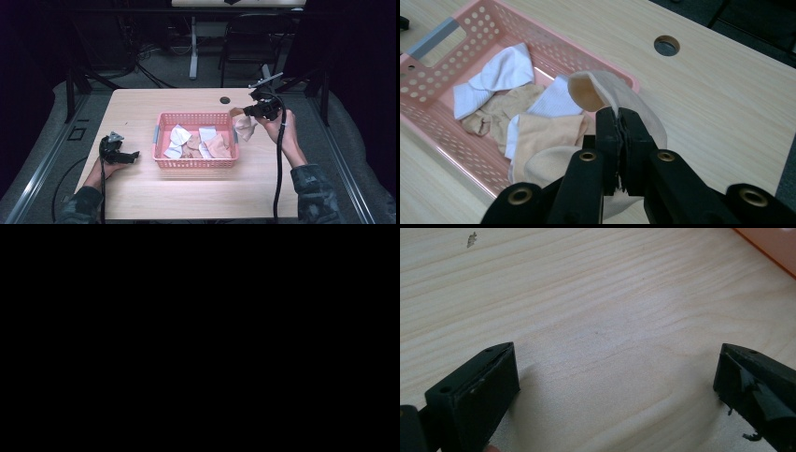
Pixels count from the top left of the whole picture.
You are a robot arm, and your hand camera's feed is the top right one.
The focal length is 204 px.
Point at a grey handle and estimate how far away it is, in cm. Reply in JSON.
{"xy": [435, 37], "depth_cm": 29.1}
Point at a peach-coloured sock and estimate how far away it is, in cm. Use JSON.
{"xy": [545, 135], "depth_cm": 28.3}
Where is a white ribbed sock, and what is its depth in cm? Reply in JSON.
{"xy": [492, 78], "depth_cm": 32.7}
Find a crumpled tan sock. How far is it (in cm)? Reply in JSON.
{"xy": [500, 112], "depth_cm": 32.1}
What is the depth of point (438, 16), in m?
0.410
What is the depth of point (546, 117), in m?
0.290
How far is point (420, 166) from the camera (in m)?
0.303
